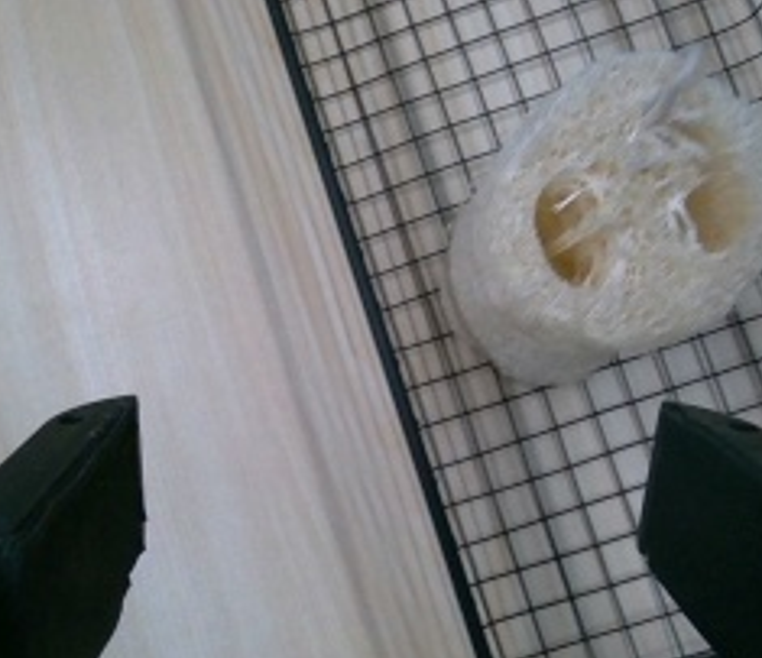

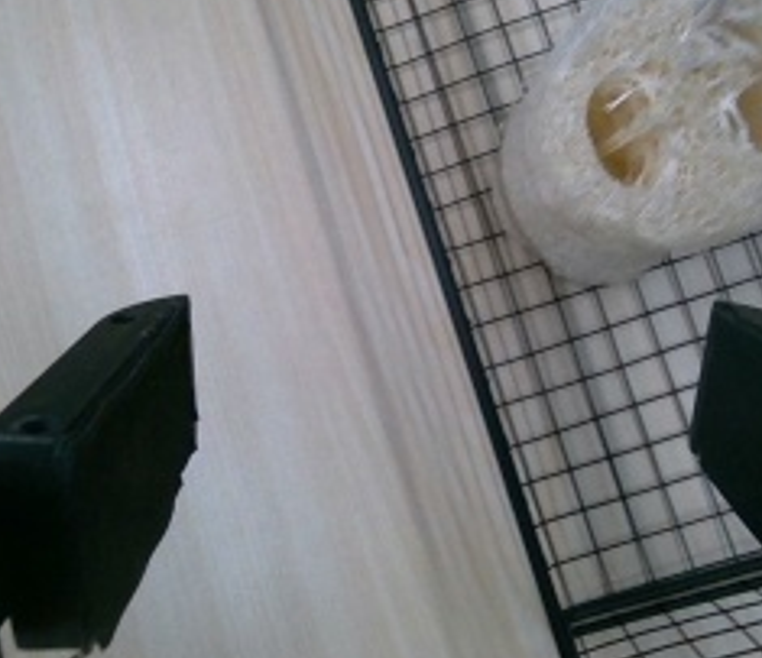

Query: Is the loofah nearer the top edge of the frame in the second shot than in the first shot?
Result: yes
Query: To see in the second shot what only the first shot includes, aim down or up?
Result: up
